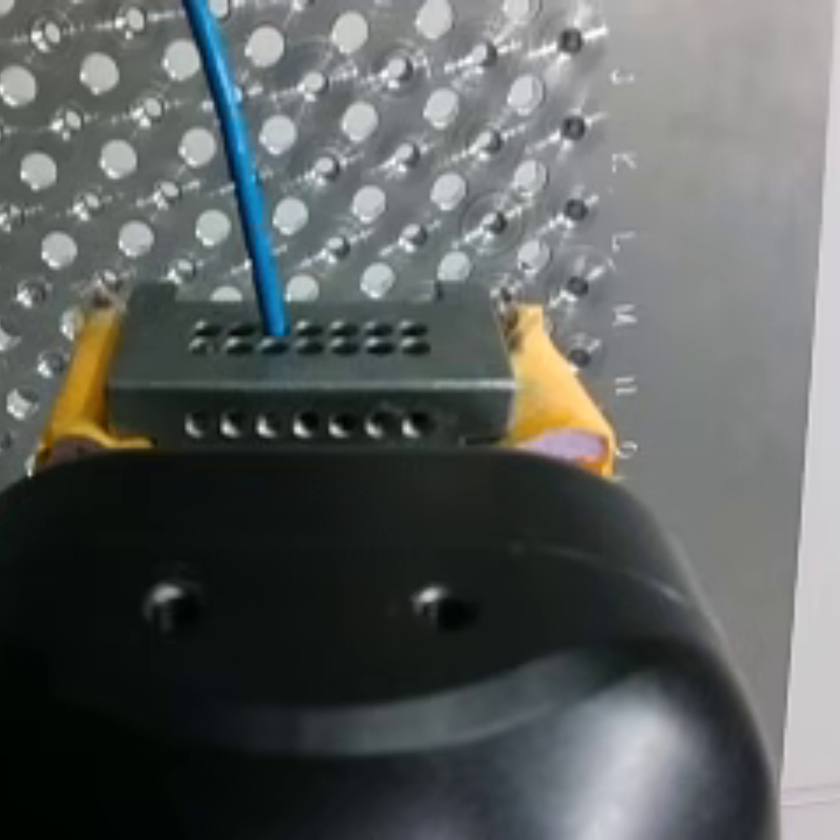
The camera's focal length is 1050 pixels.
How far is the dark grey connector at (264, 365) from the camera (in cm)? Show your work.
Actual size ~ 4.3 cm
Opposite edges: (110, 365), (509, 365)
Size in the image = 509 - 110 = 399 px
Depth = focal length * actual size / size in the image = 1050 * 4.3 / 399 = 11.3 cm
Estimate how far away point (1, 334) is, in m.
0.282
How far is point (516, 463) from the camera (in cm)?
7.9
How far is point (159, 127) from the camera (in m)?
0.257
